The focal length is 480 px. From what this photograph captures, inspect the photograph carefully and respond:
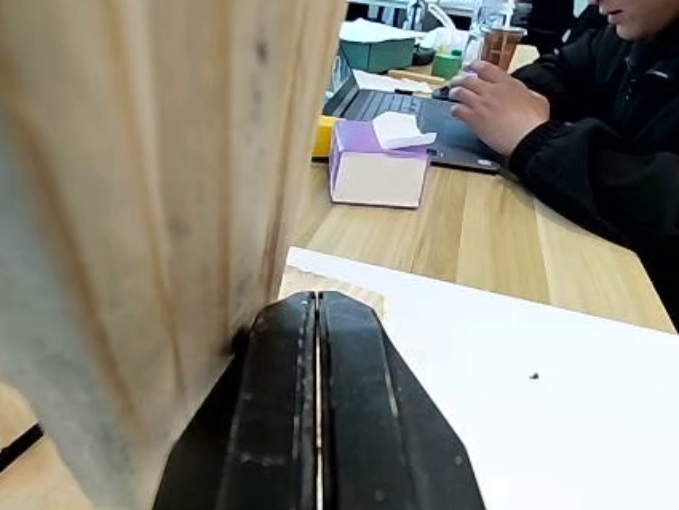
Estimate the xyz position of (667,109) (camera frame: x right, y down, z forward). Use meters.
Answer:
(0.354, -0.156, 0.565)

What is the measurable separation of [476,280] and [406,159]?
0.459 ft

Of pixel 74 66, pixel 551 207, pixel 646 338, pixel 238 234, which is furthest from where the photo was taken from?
pixel 551 207

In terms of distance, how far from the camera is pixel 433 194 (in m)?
0.552

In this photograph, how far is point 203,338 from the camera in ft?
0.250

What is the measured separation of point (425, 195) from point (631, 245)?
0.199 meters

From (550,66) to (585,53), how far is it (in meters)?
0.046

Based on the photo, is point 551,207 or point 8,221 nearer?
point 8,221

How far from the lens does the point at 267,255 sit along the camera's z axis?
82 millimetres

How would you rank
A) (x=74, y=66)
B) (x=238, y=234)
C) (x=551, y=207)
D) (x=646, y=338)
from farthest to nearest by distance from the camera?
(x=551, y=207) > (x=646, y=338) > (x=238, y=234) > (x=74, y=66)

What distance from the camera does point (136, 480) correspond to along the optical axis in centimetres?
8.4

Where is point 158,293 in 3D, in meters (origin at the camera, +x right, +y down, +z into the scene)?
(-0.025, 0.005, 0.065)

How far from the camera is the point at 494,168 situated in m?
0.617

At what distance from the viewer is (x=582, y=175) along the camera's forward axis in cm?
50.1

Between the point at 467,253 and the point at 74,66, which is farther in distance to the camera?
the point at 467,253

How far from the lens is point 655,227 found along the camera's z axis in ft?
1.485

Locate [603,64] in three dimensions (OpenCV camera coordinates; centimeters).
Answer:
(35.1, -25.2, 69.7)

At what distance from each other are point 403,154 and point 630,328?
0.242 meters

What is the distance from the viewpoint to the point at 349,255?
0.423m

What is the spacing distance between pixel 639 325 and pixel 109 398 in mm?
410

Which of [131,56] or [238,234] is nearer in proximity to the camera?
[131,56]

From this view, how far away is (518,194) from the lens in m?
0.577
